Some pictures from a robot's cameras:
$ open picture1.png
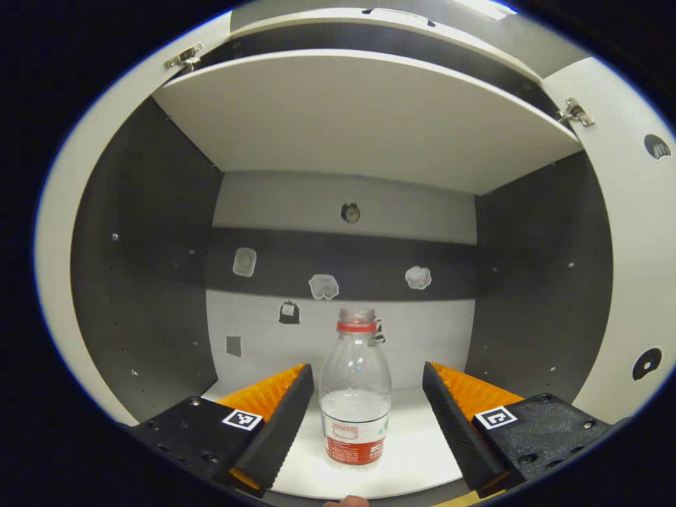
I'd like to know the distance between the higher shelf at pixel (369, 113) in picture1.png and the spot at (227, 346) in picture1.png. 425 mm
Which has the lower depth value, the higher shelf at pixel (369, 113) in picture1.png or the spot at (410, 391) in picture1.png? The higher shelf at pixel (369, 113) in picture1.png
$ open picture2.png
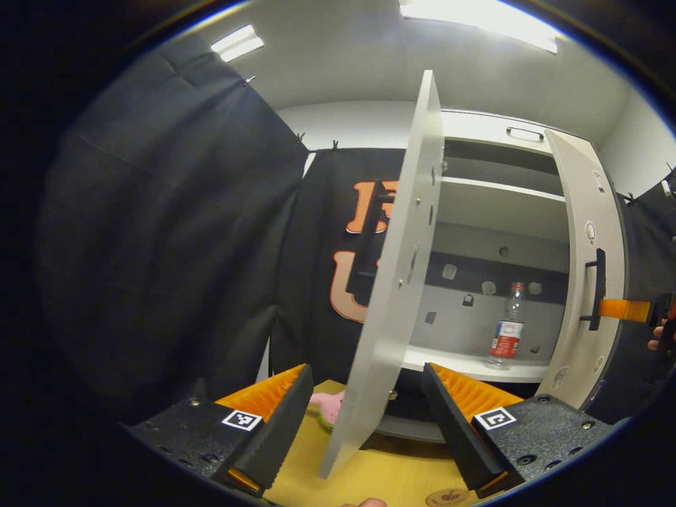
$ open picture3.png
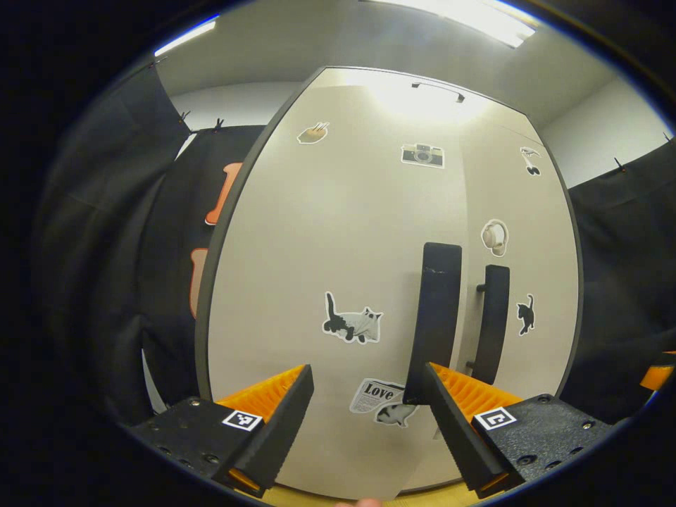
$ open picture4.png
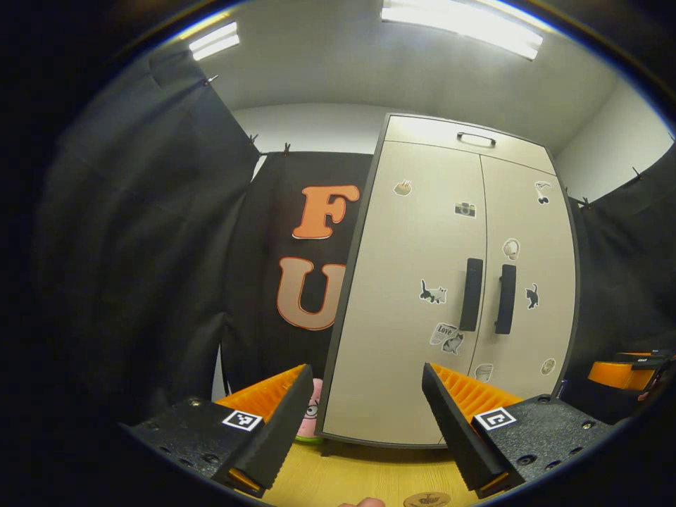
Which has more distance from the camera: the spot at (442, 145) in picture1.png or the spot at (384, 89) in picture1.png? The spot at (442, 145) in picture1.png
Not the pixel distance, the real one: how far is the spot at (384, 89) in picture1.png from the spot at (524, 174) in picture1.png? 253 mm
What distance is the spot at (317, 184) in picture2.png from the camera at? 1076 mm
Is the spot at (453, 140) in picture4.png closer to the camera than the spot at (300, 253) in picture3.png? No
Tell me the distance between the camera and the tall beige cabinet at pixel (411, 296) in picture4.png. 377 mm
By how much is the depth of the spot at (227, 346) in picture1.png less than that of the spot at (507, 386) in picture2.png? 85 mm
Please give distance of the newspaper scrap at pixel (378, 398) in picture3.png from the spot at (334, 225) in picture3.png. 202 mm
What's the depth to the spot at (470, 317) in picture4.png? 316 mm
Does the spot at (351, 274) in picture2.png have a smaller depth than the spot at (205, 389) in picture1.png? No
